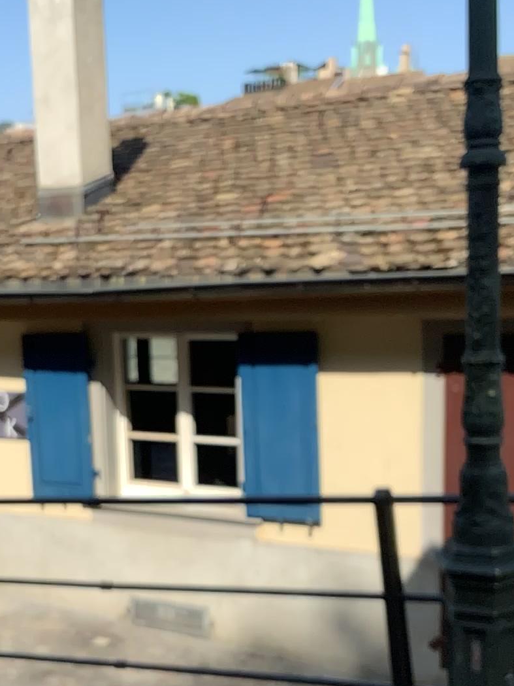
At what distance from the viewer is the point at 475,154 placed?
276 centimetres

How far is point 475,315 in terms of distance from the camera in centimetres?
281

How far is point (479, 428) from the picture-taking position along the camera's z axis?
9.10 feet

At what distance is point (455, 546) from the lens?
9.10ft

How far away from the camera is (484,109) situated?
2.79 meters

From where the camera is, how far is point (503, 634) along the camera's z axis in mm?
2750
